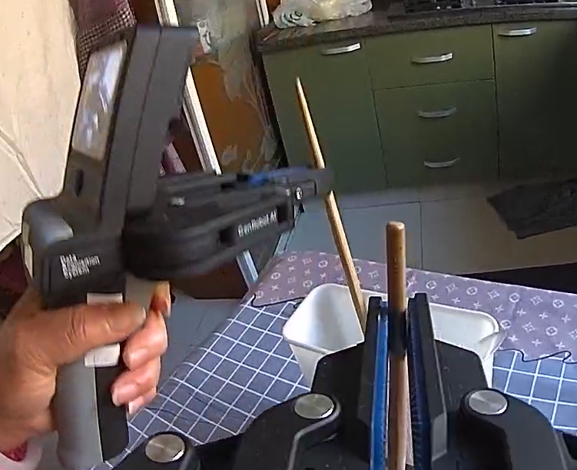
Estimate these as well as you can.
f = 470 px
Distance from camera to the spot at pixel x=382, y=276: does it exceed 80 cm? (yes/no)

No.

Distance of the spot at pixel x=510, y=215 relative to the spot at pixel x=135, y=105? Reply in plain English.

Approximately 181.7 cm.

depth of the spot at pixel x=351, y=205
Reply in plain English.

Looks like 205.3 cm.

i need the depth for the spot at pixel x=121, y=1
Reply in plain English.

About 112.3 cm.

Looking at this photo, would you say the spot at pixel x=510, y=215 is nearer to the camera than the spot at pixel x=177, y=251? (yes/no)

No.

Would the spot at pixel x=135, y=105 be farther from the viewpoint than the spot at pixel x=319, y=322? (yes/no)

No.

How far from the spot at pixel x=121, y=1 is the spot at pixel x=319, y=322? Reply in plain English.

I'd say 113.5 cm.

